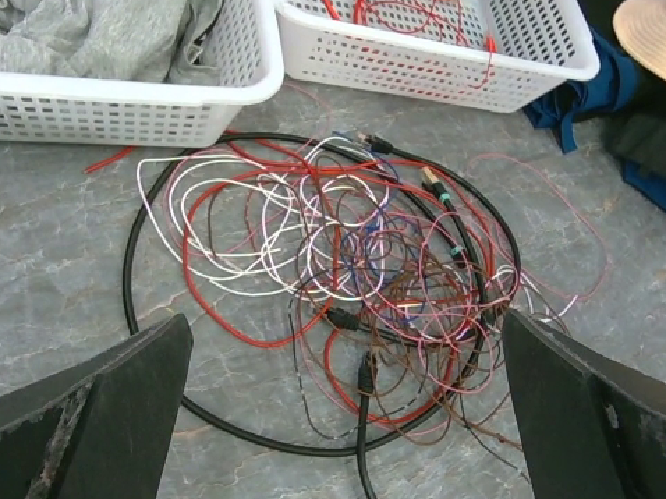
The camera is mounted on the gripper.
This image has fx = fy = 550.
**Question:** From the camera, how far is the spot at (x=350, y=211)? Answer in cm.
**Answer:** 50 centimeters

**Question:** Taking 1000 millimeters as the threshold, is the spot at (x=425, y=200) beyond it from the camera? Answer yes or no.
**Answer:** no

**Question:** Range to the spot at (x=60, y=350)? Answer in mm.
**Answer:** 370 millimeters

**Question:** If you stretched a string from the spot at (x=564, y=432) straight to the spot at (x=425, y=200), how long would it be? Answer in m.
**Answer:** 0.44 meters

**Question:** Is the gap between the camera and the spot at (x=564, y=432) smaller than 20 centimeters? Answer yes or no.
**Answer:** yes

